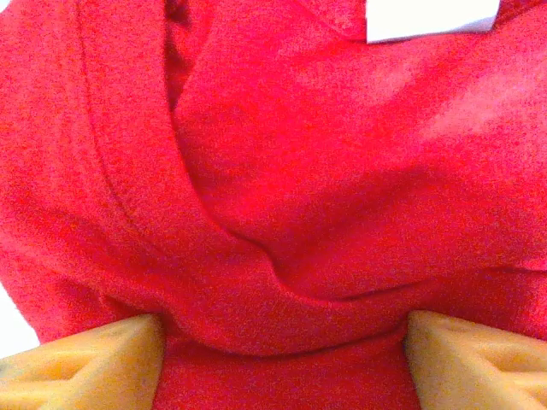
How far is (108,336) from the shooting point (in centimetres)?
7.7

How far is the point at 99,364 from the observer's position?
0.065 metres

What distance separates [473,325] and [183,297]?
0.071 metres

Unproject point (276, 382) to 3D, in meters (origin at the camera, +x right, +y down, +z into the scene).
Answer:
(0.000, 0.050, 0.093)

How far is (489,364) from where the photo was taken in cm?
6.2

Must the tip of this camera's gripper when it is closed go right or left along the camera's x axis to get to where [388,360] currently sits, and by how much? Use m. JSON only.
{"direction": "right", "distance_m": 0.030}

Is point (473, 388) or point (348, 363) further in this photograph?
point (348, 363)

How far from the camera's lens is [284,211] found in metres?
0.076

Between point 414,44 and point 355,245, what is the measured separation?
4.7 centimetres

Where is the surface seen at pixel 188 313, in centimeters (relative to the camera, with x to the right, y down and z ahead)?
(-2.3, 2.8, 8.6)

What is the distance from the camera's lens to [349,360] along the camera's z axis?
9.1 centimetres

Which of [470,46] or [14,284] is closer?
[470,46]

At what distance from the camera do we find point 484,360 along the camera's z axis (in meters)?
0.064

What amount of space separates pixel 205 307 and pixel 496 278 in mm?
75

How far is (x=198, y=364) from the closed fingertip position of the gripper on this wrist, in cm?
2.7

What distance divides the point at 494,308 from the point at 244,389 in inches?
2.76

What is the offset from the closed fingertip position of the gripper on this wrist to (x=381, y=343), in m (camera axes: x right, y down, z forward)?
(0.027, 0.004, -0.002)

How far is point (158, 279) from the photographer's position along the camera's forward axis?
8.5 centimetres

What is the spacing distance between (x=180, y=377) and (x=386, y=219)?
0.072 metres

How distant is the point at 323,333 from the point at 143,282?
0.158ft

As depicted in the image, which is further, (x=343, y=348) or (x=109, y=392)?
(x=343, y=348)

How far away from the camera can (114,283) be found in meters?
0.083

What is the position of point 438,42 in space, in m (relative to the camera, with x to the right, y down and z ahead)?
(0.036, -0.036, 0.073)

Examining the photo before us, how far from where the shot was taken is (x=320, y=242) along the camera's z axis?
8.2 centimetres
